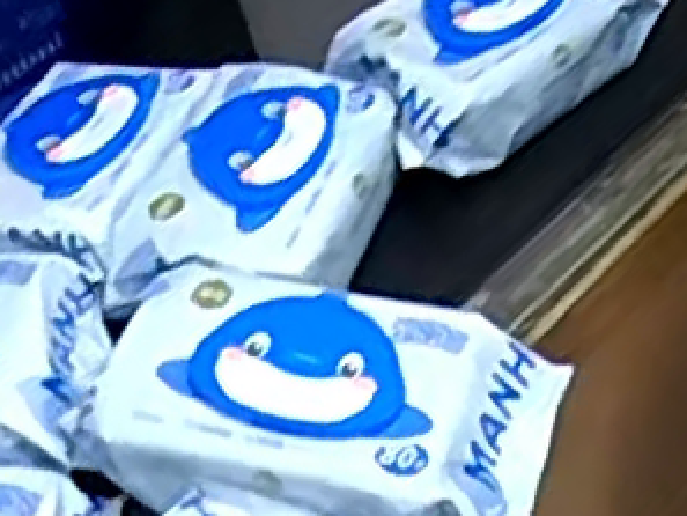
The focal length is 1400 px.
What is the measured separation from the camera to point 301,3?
5.479ft

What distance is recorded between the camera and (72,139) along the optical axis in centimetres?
75.6

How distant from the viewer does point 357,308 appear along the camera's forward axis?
651mm

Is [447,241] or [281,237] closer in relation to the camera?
[281,237]

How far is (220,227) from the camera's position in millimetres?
700

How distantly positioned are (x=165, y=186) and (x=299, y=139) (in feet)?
0.240

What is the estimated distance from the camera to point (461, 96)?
764 millimetres

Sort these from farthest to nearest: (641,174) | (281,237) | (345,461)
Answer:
(641,174)
(281,237)
(345,461)

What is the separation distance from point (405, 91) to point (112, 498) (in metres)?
0.269

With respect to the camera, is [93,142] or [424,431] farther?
[93,142]

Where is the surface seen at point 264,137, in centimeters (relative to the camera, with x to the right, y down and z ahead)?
(-4.1, -6.3, 73.7)

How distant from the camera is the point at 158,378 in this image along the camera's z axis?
637mm

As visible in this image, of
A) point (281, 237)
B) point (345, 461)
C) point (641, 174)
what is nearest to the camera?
point (345, 461)

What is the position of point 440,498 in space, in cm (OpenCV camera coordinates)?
(4.2, 10.2, 60.0)

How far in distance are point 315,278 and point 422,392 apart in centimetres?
9.3

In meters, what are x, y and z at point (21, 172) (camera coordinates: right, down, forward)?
(-0.166, -0.045, 0.746)

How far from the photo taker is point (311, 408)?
61.9 centimetres

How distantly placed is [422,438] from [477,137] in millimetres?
221

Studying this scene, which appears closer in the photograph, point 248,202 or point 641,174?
point 248,202

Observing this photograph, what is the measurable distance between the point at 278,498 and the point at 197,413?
5.2 cm

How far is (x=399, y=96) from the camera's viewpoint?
776mm

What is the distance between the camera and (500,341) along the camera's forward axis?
0.653 m

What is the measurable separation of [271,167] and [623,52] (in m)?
0.258
